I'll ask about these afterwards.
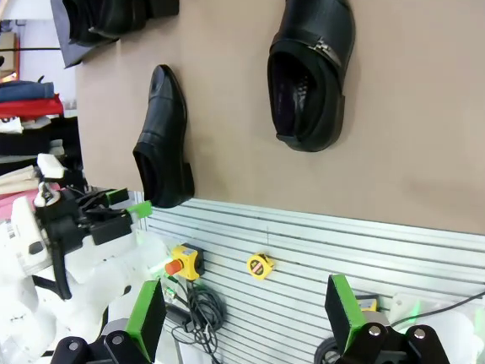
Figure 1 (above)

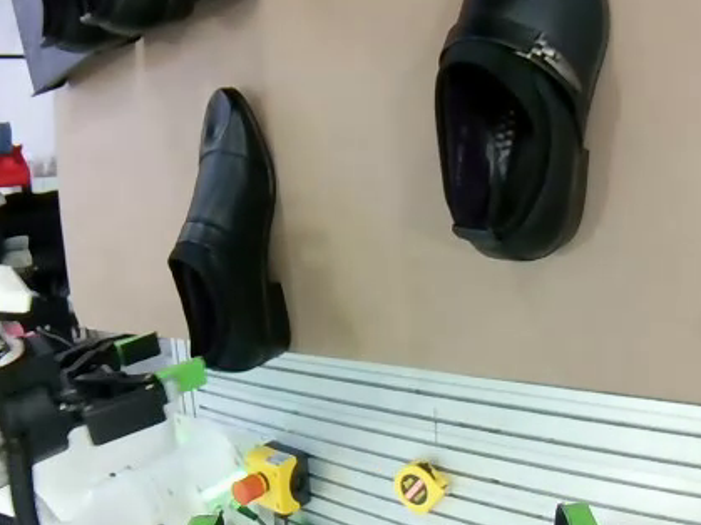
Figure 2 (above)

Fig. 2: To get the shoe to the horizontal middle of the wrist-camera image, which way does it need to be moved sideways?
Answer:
right
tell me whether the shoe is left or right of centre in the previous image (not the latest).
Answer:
left
